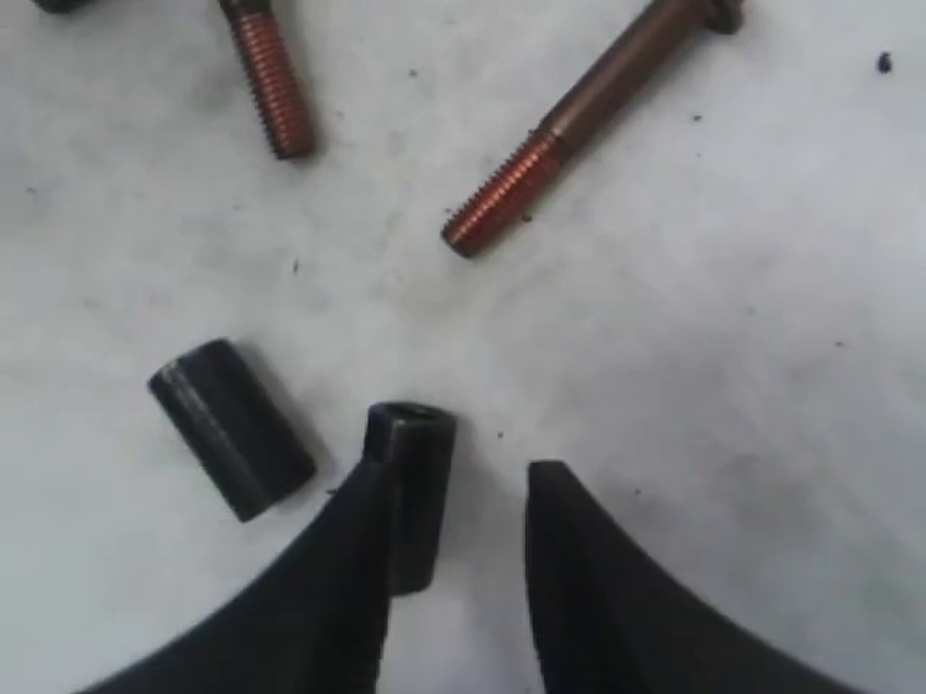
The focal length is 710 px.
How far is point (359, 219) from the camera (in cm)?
14.8
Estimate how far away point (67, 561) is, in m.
0.158
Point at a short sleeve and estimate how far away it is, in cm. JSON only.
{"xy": [414, 469], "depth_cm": 13.6}
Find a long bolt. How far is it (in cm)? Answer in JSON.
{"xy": [580, 122], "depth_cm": 13.5}
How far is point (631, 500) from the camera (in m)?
0.146
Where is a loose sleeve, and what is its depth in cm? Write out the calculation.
Location: (230, 427)
Opposite edges: (185, 354), (282, 498)
Size in the image = √((282 − 185)² + (498 − 354)²) = 174 px
Real size ≈ 3.4 cm
Distance = focal length × real size ÷ size in the image = 710 × 3.4 ÷ 174 = 13.9 cm
